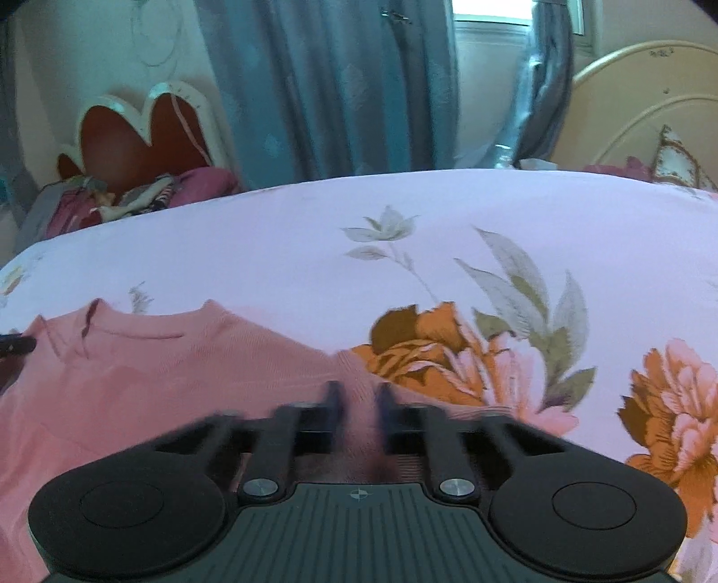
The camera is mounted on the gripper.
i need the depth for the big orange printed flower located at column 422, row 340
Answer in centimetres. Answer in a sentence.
The big orange printed flower located at column 422, row 340 sits 18.4cm from the camera.
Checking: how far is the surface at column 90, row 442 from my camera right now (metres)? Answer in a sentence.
The distance between the lens and the surface at column 90, row 442 is 0.144m.
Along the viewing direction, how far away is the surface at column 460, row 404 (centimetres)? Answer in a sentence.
From the viewpoint of this photo, the surface at column 460, row 404 is 15.4cm away.
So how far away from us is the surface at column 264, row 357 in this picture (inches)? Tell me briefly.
The depth of the surface at column 264, row 357 is 6.7in.
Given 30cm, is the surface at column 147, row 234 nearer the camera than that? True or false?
false
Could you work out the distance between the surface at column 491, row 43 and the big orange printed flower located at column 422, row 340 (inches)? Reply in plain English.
Straight-line distance, the surface at column 491, row 43 to the big orange printed flower located at column 422, row 340: 43.7in.
